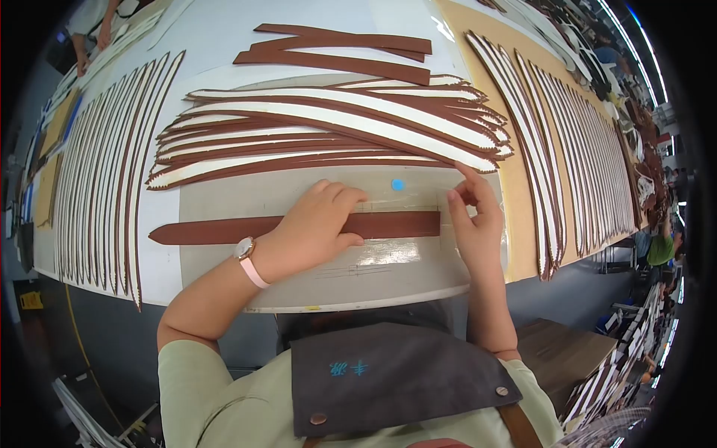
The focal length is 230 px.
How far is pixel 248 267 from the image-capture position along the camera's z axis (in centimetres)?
22.5

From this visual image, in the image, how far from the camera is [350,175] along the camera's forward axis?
0.320 m

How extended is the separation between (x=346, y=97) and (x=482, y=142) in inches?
8.60

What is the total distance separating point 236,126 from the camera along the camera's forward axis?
26.4 cm

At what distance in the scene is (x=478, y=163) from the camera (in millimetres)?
325

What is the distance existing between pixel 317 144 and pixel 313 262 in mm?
158

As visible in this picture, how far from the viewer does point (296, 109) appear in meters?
0.271

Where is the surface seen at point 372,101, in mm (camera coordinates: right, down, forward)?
(28, -175, 281)

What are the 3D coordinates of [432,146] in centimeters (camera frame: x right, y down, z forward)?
(11.6, -12.1, 30.5)

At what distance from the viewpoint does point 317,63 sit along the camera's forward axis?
318mm

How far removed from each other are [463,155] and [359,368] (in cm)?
32.5

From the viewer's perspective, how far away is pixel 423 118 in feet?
0.942

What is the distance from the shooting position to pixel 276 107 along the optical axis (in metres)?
0.268

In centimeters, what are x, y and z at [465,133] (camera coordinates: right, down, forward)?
(17.1, -14.6, 29.6)

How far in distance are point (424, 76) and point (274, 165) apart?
298 millimetres

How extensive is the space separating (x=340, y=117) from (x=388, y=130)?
67 millimetres

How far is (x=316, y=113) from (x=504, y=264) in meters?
0.386

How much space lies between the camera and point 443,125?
0.957ft
